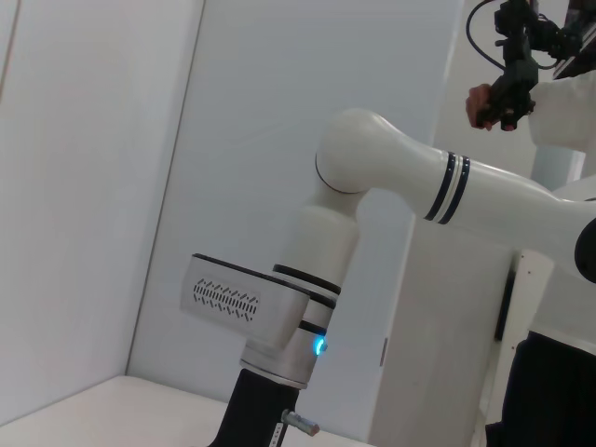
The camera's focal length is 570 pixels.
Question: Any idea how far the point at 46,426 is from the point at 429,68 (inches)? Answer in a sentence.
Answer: The vector from the point at 46,426 to the point at 429,68 has a length of 27.3 in.

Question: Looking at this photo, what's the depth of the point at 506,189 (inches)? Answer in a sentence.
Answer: From the viewpoint of this photo, the point at 506,189 is 20.0 in away.

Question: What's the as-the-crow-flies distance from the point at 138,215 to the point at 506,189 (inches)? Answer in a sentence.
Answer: Measured point to point, the point at 138,215 and the point at 506,189 are 20.7 in apart.

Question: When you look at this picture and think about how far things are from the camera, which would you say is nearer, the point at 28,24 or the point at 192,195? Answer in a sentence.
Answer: Of the point at 28,24 and the point at 192,195, the shallower in depth is the point at 28,24.

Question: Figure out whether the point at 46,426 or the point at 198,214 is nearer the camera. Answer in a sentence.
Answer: In the comparison between the point at 198,214 and the point at 46,426, the closer to the camera is the point at 46,426.

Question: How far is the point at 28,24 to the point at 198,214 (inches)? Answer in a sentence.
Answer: Measured in 3D, the distance from the point at 28,24 to the point at 198,214 is 15.8 in.

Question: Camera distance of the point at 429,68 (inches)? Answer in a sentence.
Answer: From the viewpoint of this photo, the point at 429,68 is 32.9 in away.

